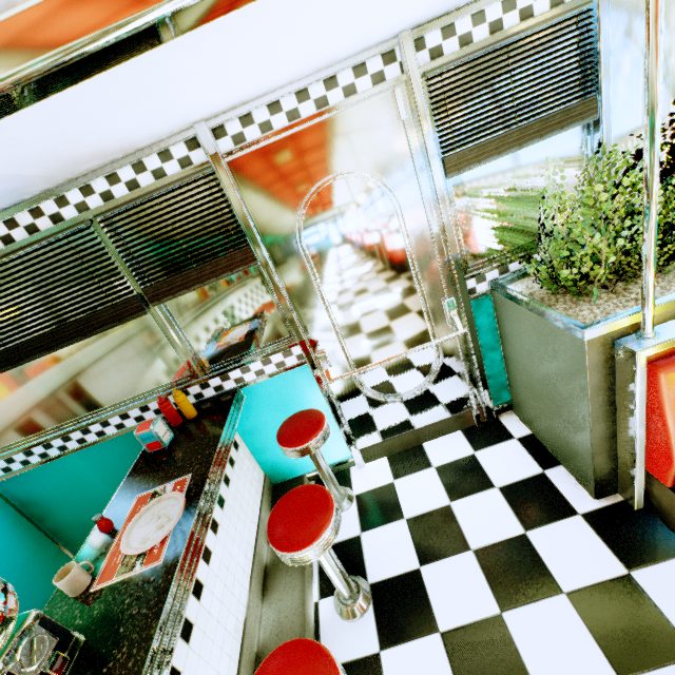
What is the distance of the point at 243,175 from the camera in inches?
77.2

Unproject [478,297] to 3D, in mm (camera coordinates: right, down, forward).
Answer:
(1002, -282, 2402)

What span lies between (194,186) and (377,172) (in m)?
1.09

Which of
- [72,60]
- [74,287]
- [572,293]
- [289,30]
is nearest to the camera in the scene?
[72,60]

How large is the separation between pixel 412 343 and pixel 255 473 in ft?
5.27

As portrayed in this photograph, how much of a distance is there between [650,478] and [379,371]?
164cm

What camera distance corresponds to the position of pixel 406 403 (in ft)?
8.92

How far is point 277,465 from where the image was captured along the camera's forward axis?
289 cm

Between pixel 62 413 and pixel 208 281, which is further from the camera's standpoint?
pixel 62 413

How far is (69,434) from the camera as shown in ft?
8.38

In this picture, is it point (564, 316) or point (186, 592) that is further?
point (564, 316)

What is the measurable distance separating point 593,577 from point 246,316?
8.11ft

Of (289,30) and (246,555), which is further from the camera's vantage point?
(246,555)

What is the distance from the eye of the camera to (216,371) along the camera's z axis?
8.10ft

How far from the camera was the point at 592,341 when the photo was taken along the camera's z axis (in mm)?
1570

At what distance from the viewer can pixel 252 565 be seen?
2148 millimetres

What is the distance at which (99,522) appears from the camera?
5.19 ft

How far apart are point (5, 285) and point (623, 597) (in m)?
3.86

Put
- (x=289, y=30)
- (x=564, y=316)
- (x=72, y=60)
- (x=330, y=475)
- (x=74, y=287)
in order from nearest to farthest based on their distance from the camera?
(x=72, y=60)
(x=289, y=30)
(x=564, y=316)
(x=74, y=287)
(x=330, y=475)

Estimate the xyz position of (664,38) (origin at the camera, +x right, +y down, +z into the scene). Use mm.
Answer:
(1820, -1662, 1876)

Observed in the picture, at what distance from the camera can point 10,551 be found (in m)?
2.65

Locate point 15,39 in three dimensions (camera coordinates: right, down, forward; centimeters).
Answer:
(-77, -71, 80)

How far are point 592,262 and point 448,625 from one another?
6.88 ft
